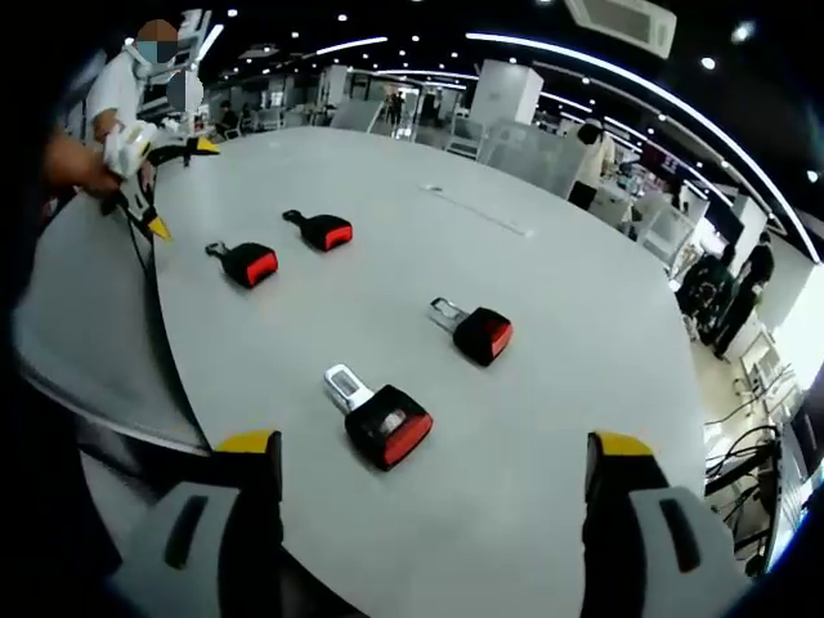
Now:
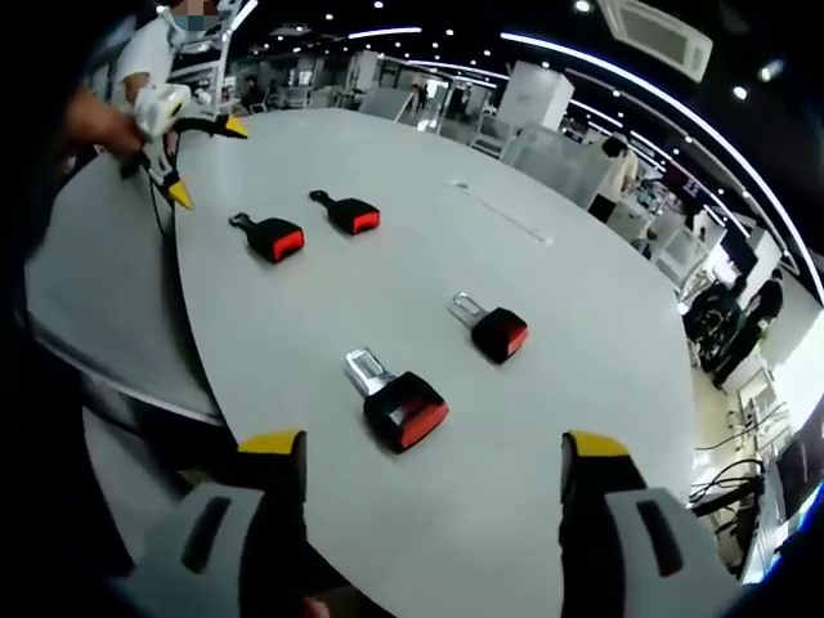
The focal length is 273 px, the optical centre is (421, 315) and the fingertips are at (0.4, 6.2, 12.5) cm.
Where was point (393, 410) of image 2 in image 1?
[375, 426]
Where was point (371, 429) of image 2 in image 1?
[354, 447]
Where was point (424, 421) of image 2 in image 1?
[407, 435]
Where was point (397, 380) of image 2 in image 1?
[377, 394]
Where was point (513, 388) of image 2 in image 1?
[500, 389]
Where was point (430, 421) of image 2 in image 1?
[414, 435]
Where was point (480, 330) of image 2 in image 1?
[461, 333]
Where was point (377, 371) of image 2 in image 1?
[356, 387]
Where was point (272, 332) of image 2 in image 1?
[250, 357]
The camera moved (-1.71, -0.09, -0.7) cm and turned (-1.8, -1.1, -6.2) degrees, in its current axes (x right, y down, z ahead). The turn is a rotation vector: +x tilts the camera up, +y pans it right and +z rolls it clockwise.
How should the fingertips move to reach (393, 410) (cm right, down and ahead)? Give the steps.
Match in image 1: (375, 426)
Lens distortion: too large to triangulate
Depth ≈ 17.7 cm
Right of the camera ≈ -1.9 cm
Down from the camera ≈ 6.5 cm
Offset = (right, down, depth) - fingertips = (-1.9, 6.5, 17.7) - (0.4, 6.2, 12.5) = (-2.3, 0.3, 5.2) cm
Would closing now pinch that exact spot? no
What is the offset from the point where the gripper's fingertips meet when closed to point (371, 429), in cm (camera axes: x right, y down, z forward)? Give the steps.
Match in image 1: (354, 447)
Lens distortion: too large to triangulate
Depth ≈ 18.8 cm
Right of the camera ≈ -3.7 cm
Down from the camera ≈ 8.5 cm
Offset = (right, down, depth) - fingertips = (-3.7, 8.5, 18.8) - (0.4, 6.2, 12.5) = (-4.1, 2.3, 6.3) cm
Would closing now pinch that exact spot? no
